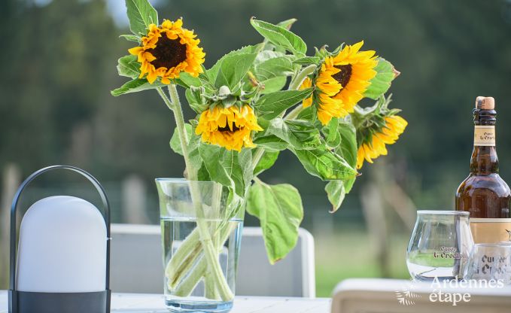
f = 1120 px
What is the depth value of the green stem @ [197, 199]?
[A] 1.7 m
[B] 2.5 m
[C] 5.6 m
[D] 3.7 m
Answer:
[A] 1.7 m
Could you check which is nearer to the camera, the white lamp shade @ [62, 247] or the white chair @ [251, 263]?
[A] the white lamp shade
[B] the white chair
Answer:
[A] the white lamp shade
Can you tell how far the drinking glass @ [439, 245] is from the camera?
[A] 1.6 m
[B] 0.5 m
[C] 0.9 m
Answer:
[A] 1.6 m
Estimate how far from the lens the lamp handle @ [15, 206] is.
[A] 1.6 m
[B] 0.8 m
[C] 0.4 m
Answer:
[A] 1.6 m
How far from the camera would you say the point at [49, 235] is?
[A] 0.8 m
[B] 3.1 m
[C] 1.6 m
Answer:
[C] 1.6 m
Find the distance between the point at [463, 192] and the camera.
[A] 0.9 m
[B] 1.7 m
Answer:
[B] 1.7 m
